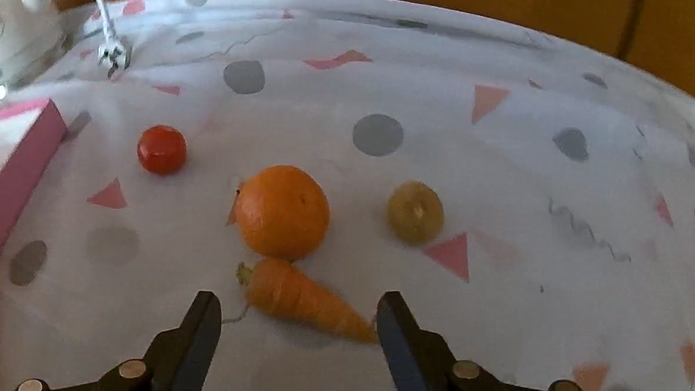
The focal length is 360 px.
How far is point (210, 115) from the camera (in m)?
0.227
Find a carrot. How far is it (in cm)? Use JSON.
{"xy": [277, 289], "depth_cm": 13.2}
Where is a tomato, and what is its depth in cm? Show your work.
Pixel: (163, 150)
Edges: (161, 125), (161, 175)
Size in the image = 175 - 125 = 50 px
Real size ~ 2.7 cm
Distance = focal length * real size / size in the image = 360 * 2.7 / 50 = 19.4 cm
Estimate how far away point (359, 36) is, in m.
0.279
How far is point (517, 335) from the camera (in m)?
0.126
